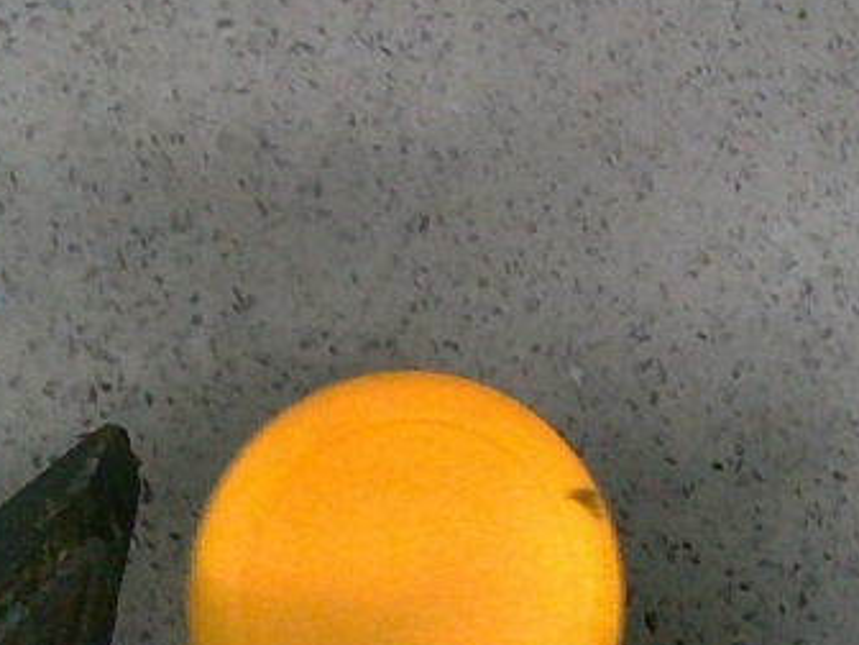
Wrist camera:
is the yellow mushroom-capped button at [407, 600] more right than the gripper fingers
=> no
